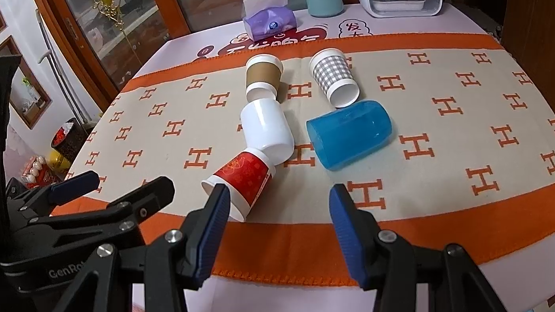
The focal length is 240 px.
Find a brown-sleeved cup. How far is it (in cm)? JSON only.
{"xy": [264, 68], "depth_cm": 42.8}
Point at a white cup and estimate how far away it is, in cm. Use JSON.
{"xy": [264, 124], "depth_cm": 33.4}
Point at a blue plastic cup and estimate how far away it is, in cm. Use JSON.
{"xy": [345, 134], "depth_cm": 28.8}
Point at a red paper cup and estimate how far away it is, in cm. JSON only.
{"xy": [250, 170], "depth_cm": 28.5}
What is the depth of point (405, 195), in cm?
26.3
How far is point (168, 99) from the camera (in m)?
0.553
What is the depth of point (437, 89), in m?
0.369
